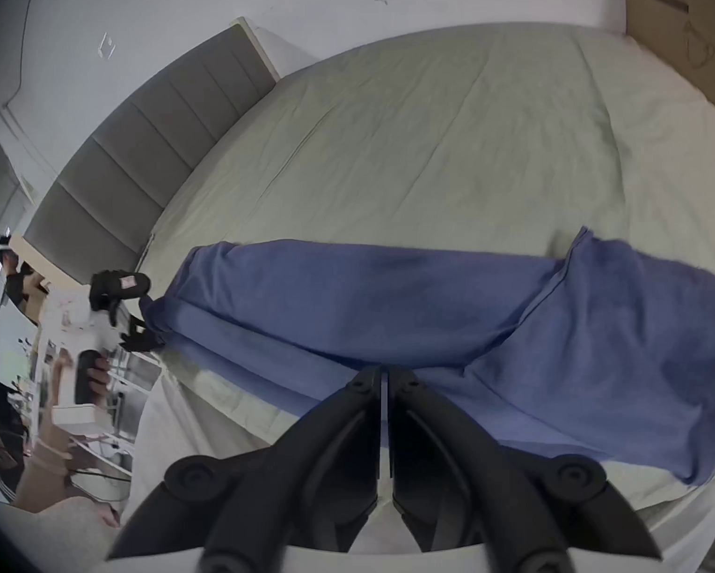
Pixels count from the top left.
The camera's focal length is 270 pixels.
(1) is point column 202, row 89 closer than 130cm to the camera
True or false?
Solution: True
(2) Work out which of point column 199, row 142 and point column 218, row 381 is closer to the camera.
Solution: point column 218, row 381
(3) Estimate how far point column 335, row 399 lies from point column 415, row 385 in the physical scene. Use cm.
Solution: 2.8
